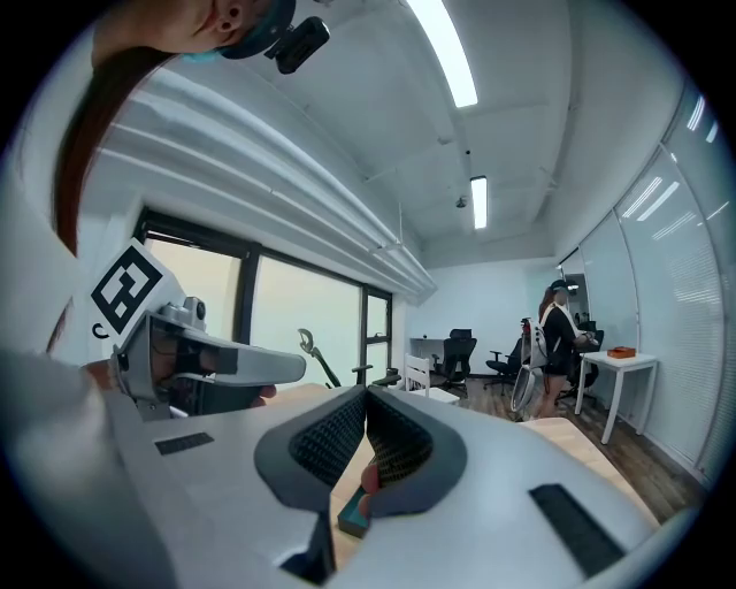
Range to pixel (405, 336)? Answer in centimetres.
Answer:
About 330.9 centimetres.
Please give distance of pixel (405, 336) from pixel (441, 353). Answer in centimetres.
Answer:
Roughly 108.0 centimetres in a straight line.
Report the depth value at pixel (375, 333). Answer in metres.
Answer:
It's 2.971 metres away.
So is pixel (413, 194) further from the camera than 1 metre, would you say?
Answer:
Yes
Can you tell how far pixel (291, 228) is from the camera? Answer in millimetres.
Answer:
The depth is 1331 millimetres.
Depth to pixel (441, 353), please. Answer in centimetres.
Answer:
Looks like 362.7 centimetres.
